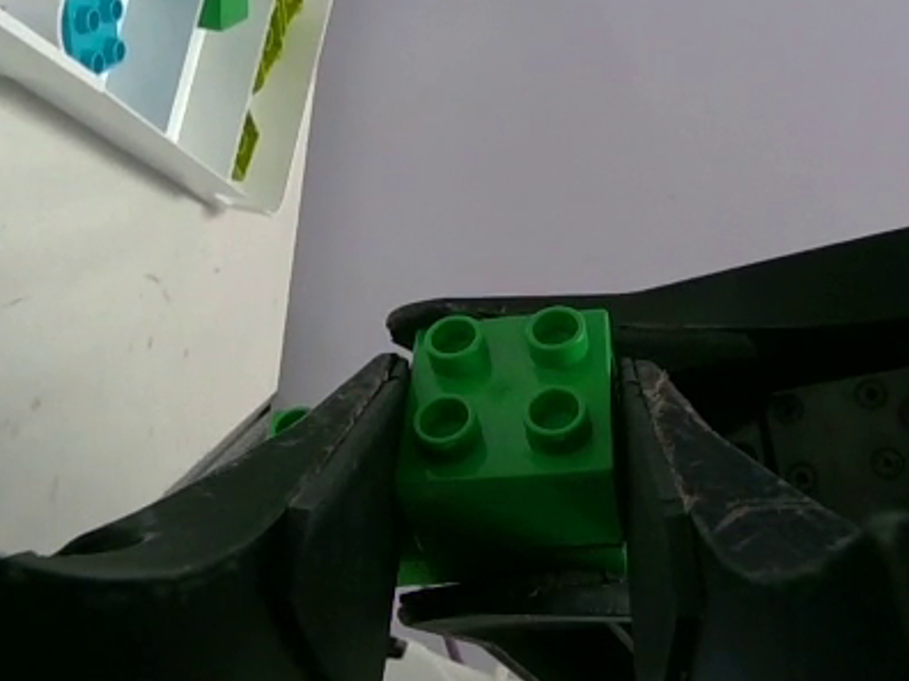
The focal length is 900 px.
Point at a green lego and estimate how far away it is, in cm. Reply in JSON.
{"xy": [506, 473], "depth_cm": 12.2}
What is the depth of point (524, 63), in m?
0.722
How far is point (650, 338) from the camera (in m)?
0.170
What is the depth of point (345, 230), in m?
0.759
